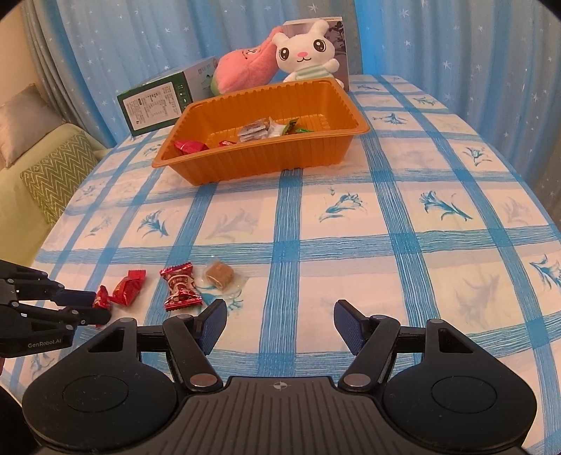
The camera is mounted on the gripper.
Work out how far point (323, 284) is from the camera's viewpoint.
21.9 centimeters.

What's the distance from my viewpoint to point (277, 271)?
23.6 centimeters.

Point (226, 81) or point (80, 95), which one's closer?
Point (226, 81).

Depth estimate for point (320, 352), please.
18.0 centimeters.

